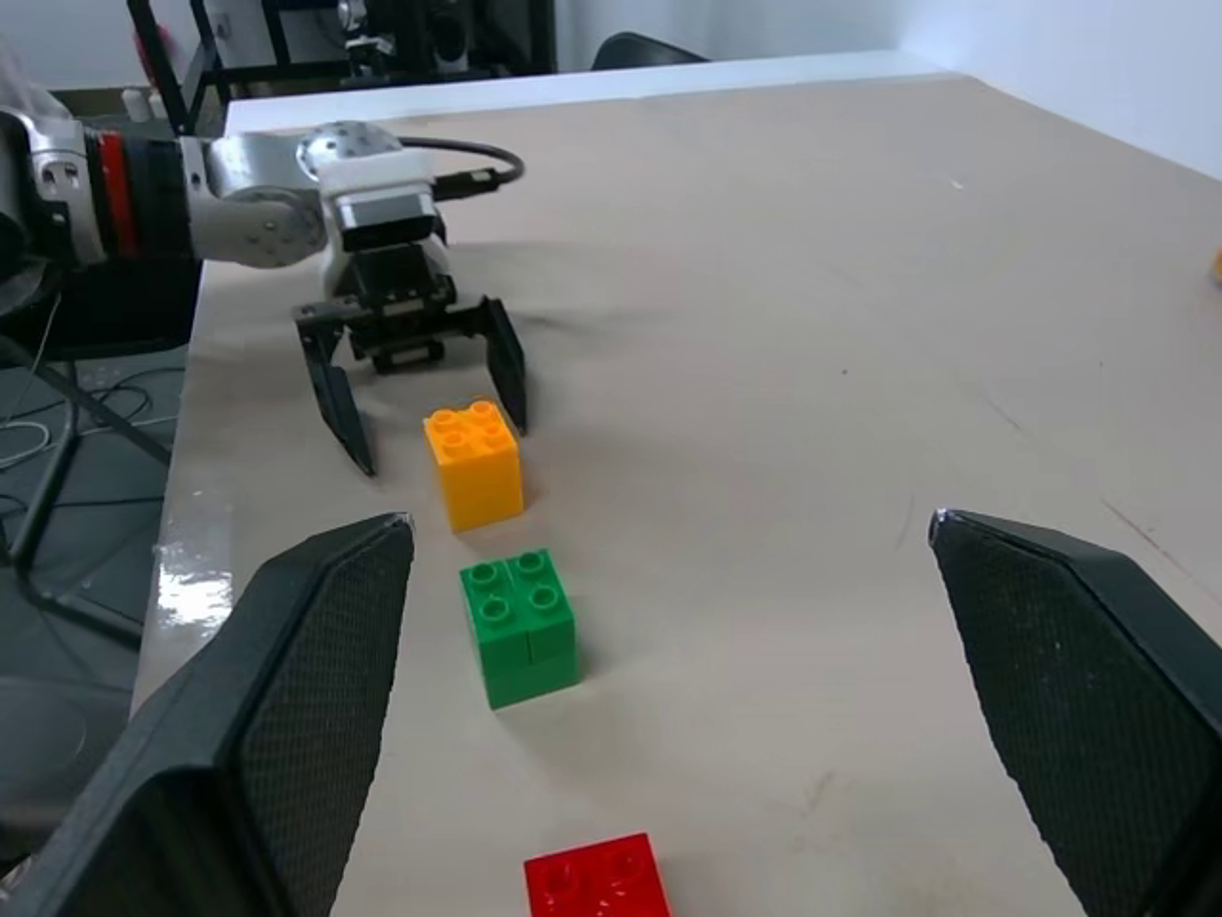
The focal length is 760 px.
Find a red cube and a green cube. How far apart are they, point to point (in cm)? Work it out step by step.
Red cube: at (598, 883), depth: about 16.9 cm
Green cube: at (520, 621), depth: about 22.2 cm
Difference across the image: about 5.3 cm
Depth difference = 22.2 - 16.9 = 5.3 cm
Distance = sqrt(difference across the image^2 + depth difference^2) = sqrt(5.3^2 + 5.3^2) = 7.5 cm
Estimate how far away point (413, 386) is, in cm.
37.5
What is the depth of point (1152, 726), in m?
0.062
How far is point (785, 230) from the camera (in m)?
0.523
